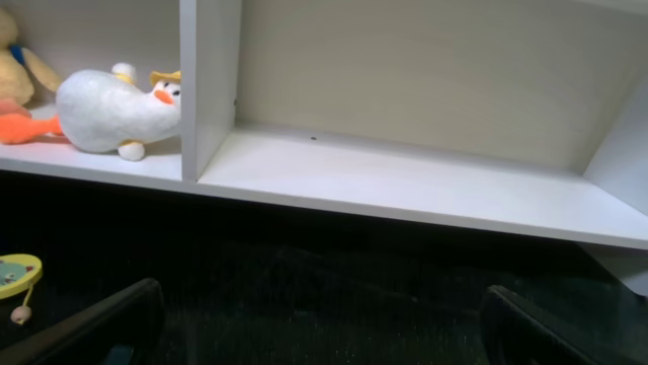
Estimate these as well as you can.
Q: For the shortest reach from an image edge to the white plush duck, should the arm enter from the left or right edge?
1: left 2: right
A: 1
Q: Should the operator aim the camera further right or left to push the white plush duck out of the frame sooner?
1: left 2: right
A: 2
